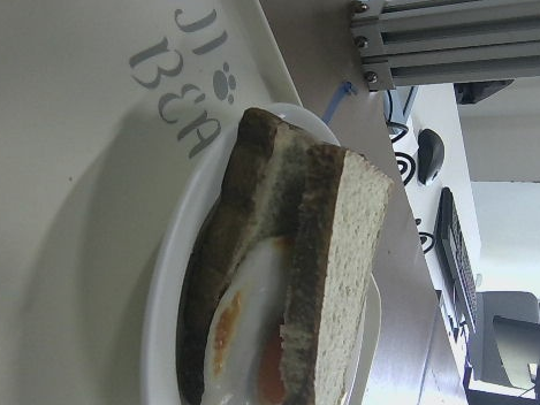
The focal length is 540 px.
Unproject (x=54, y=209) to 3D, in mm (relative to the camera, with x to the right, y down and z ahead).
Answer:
(-71, 2, 182)

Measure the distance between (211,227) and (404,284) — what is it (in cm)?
37.4

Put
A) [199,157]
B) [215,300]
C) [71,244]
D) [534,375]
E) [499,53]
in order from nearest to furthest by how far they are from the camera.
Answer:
1. [71,244]
2. [215,300]
3. [199,157]
4. [499,53]
5. [534,375]

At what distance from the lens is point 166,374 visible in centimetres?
19.4

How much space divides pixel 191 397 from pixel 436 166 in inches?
33.88

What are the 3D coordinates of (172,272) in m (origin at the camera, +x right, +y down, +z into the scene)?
(-0.034, 0.024, 0.191)

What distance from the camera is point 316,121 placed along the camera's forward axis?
0.276 m

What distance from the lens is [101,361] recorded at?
0.664 feet

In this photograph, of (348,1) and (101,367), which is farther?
(348,1)

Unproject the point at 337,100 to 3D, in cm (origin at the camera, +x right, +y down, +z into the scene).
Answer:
(5.0, -7.5, 38.9)

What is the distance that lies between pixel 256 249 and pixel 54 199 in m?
0.080

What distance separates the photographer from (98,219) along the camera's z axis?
0.199m

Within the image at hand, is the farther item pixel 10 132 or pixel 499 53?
pixel 499 53

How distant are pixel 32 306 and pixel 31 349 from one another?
0.013 meters

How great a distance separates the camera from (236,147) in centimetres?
22.0

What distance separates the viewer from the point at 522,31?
35.3cm

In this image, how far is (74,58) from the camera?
0.187 metres

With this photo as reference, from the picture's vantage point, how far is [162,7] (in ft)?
0.737

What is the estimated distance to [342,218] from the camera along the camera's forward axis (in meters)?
0.226

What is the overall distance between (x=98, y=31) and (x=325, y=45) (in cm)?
20.3

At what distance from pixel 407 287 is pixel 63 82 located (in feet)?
1.483

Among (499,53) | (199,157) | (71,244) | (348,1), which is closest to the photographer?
(71,244)

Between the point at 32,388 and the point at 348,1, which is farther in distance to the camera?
the point at 348,1
